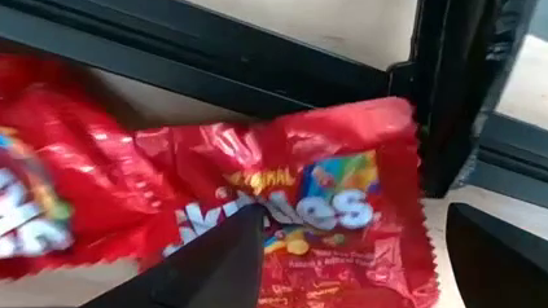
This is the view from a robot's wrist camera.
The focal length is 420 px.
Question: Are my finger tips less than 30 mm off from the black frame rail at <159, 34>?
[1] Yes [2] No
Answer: [2]

